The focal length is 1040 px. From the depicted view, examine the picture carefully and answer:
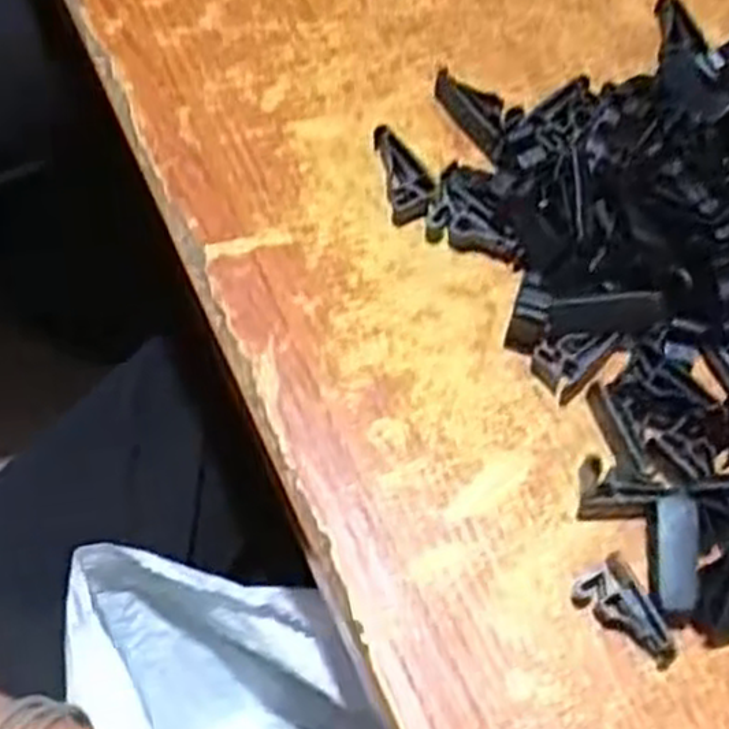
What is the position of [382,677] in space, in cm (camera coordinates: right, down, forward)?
(0.5, 8.3, 27.0)

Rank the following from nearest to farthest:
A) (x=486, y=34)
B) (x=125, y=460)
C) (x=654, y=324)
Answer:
1. (x=654, y=324)
2. (x=486, y=34)
3. (x=125, y=460)

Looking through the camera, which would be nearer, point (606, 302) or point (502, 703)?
point (502, 703)

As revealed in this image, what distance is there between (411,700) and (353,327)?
0.108 metres

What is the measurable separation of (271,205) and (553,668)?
0.159 meters

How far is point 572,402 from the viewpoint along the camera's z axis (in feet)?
0.988

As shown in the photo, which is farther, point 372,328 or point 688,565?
point 372,328

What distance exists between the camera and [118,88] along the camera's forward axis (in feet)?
1.109

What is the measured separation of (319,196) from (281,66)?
4.9 cm

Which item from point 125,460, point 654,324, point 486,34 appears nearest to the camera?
point 654,324

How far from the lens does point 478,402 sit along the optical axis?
11.83 inches

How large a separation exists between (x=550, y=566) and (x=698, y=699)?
0.050 meters

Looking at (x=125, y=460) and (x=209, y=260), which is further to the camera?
(x=125, y=460)

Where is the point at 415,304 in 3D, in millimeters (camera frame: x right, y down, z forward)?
(15, -18, 313)

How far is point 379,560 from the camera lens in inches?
11.02

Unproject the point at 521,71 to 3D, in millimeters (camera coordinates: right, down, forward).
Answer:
(51, -95, 350)

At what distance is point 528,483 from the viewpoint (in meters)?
0.291

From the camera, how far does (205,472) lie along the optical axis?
0.483 meters

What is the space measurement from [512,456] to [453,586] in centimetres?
4.1

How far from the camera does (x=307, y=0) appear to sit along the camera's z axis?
1.170ft

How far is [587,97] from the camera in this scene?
0.335 metres

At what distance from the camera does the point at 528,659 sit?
0.272 m

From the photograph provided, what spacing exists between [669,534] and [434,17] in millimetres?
187
